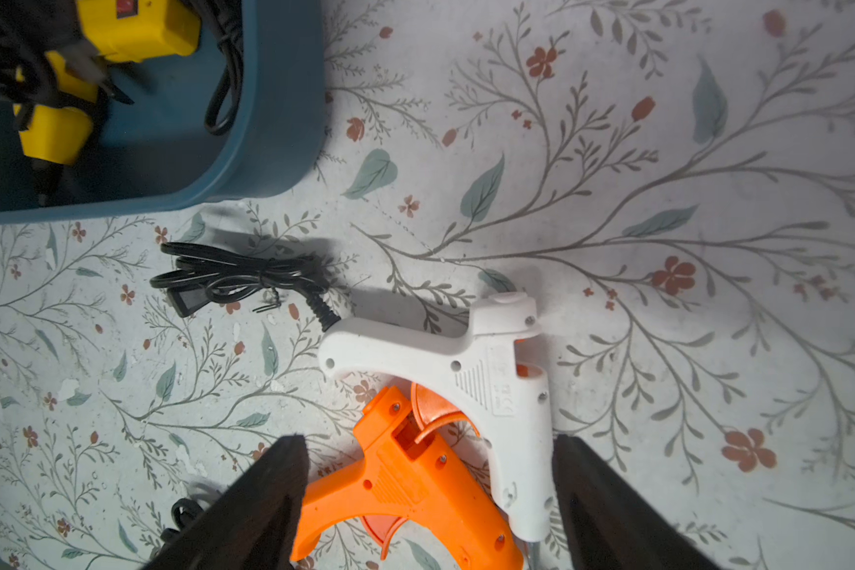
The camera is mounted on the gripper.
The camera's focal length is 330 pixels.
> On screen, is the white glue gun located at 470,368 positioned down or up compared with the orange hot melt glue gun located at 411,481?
Up
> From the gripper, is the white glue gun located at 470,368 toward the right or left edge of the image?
Right
